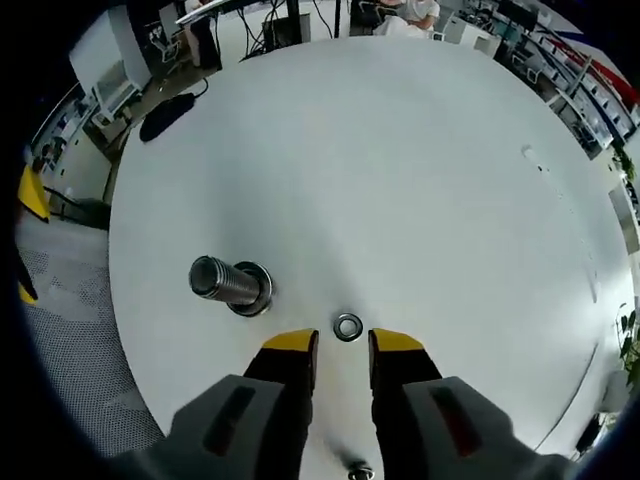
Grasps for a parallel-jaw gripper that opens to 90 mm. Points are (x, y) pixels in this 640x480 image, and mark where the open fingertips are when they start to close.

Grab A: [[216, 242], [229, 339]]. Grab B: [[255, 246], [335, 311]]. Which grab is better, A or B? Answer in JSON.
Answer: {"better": "A", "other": "slips"}

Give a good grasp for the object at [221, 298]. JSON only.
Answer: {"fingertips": [[235, 326], [238, 248]]}

